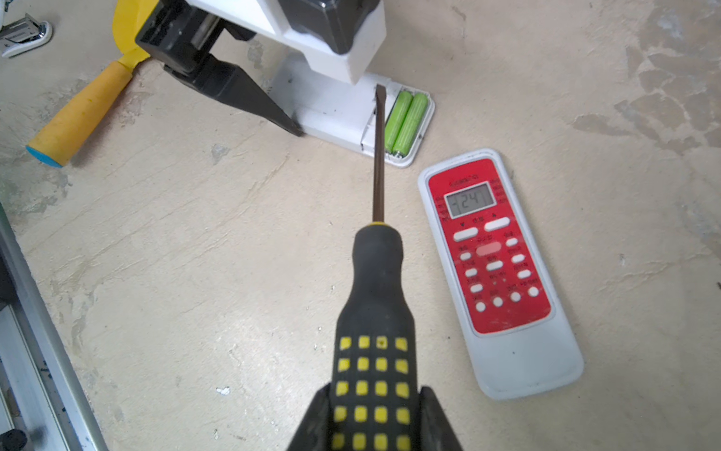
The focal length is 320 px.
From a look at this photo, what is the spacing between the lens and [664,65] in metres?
0.206

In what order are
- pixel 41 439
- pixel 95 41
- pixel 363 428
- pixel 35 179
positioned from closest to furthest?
pixel 363 428
pixel 41 439
pixel 35 179
pixel 95 41

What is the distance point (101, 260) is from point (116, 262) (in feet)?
0.045

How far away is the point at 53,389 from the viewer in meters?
0.244

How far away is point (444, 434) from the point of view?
2.60 inches

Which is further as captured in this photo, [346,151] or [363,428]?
[346,151]

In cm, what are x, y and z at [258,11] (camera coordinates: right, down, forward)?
(-4.6, -9.0, 14.6)

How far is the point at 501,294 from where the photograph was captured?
0.567ft

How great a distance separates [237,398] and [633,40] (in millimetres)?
351

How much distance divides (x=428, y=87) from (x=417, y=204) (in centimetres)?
8.9

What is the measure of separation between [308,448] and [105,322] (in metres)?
0.256

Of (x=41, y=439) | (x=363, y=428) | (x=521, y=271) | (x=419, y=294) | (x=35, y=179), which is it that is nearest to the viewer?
(x=363, y=428)

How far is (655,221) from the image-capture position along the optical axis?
18.1 cm

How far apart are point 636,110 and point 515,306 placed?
0.152 meters

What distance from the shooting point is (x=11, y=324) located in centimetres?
26.4

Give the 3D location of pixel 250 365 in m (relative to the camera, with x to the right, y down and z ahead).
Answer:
(-0.072, 0.086, 0.210)

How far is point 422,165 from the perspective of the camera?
0.223m

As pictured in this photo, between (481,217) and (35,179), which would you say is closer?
(481,217)

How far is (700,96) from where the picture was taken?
0.640ft

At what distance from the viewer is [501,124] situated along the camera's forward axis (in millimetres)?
219

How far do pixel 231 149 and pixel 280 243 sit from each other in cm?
9.1

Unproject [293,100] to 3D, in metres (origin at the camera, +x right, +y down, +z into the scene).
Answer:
(-0.049, -0.087, 0.241)

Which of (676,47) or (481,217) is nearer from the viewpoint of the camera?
(481,217)
